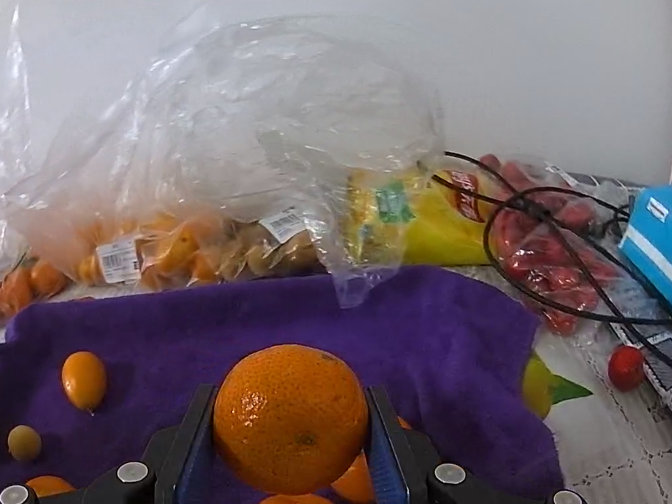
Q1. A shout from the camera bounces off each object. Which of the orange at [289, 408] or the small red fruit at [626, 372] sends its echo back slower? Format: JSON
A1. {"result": "the small red fruit"}

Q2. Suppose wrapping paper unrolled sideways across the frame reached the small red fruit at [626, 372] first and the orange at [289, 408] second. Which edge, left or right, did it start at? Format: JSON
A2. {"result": "right"}

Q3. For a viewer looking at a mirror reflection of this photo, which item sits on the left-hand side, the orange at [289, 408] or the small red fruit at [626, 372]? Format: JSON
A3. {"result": "the small red fruit"}

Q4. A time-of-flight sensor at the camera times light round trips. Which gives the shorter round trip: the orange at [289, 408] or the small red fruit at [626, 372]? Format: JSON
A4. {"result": "the orange"}

